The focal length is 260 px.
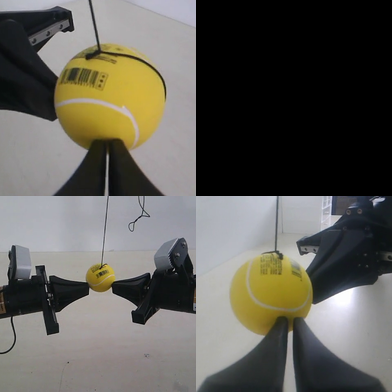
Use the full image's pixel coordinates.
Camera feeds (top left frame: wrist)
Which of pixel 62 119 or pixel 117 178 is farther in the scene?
pixel 62 119

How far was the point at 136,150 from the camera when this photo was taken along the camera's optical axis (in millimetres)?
350

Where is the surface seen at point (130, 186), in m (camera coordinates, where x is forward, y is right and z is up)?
(0.079, 0.010, -0.026)

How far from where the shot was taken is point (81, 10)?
32.72 inches

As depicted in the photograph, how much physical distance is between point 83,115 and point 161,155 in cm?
24.8

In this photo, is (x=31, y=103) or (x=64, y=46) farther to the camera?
(x=64, y=46)

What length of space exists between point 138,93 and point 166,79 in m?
0.369

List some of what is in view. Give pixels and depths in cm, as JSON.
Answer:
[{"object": "ball", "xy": [110, 102], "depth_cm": 11.1}]

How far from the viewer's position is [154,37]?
1.985 feet

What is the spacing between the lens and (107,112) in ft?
0.363

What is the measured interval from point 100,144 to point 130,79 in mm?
31

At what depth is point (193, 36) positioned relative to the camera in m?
0.583

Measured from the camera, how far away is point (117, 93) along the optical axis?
11.1 cm

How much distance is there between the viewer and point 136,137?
0.386ft

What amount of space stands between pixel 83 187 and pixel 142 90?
52mm

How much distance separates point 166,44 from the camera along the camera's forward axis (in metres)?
0.571

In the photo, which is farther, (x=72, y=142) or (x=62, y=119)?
(x=72, y=142)

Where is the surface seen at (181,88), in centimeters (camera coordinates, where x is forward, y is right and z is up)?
(43.8, 14.0, 1.5)
